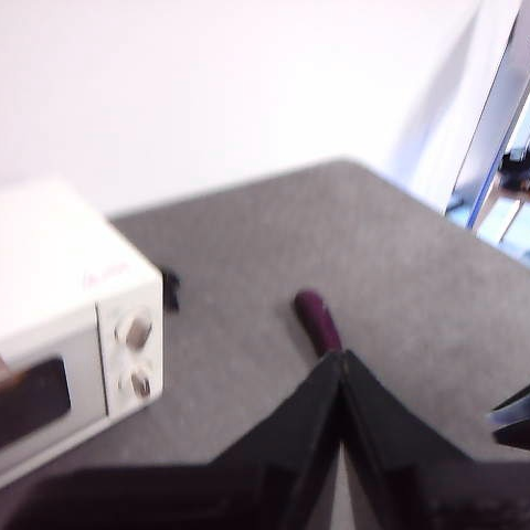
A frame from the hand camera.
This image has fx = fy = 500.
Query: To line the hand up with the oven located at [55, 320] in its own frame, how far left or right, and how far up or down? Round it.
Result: left: 23 cm, down: 11 cm
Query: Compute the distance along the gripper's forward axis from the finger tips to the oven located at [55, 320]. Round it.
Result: 26 cm
